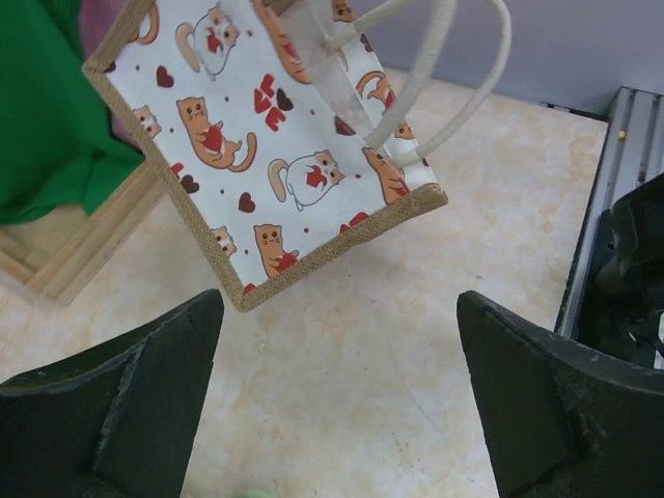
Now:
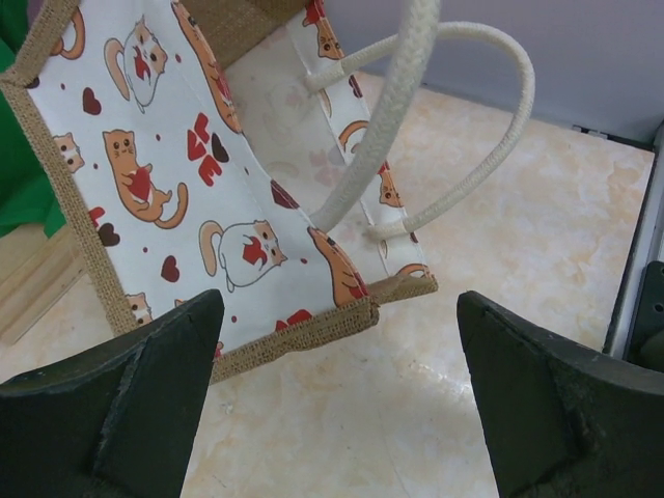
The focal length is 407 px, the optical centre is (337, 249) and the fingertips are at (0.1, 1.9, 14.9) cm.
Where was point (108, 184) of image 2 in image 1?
[184, 143]
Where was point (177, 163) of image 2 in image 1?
[246, 117]
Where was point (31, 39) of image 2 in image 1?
[113, 31]
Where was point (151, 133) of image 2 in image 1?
[221, 96]
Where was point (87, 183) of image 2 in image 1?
[166, 144]
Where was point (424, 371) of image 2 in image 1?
[424, 307]
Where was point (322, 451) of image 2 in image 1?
[343, 373]
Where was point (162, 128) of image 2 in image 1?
[230, 90]
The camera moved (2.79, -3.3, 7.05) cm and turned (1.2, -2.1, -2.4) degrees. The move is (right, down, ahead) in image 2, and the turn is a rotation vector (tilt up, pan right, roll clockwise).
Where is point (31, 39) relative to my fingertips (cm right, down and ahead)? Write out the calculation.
Match in image 1: (113, 31)
Lens distortion: small
Without the rotation = (113, 31) rotated by (-1.2, 2.1, 2.4) degrees = (143, 37)
Disparity in x = 143 − 31 = 112 px
Pixels from centre = 143 − 337 = -194 px
Depth = (focal length × move right − pixels from centre × move ahead) / disparity = (407 × 2.79 − (-194) × 7.05) / 112 = (1135.53 − (-1367.7)) / 112 = 2503.23 / 112 = 22.4 cm
Right of the camera ≈ -17.1 cm
Down from the camera ≈ -11.7 cm
Offset = (right, down, depth) − fingertips = (-17.1, -11.7, 22.4) − (0.1, 1.9, 14.9) = (-17.2, -13.6, 7.5) cm
Between the fingers? no
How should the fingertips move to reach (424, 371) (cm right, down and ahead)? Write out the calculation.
Match in image 1: (424, 307)
Lens distortion: small
Without the rotation = (424, 307) rotated by (-1.2, 2.1, 2.4) degrees = (437, 320)
Disparity in y = 320 − 371 = -51 px
Pixels from centre = 320 − 249 = 71 px
Depth = (focal length × move down − pixels from centre × move ahead) / disparity = (407 × (-3.3) − 71 × 7.05) / (-51) = (-1343.1 − 500.55) / (-51) = -1843.65 / (-51) = 36.1 cm
Right of the camera = (x − centre x) × depth / focal length = (424 − 337) × 36.1 / 407 = 7.7 cm
Down from the camera = (y − centre y) × depth / focal length = (371 − 249) × 36.1 / 407 = 10.8 cm
Offset = (right, down, depth) − fingertips = (7.7, 10.8, 36.1) − (0.1, 1.9, 14.9) = (7.6, 8.9, 21.2) cm
Between the fingers? no
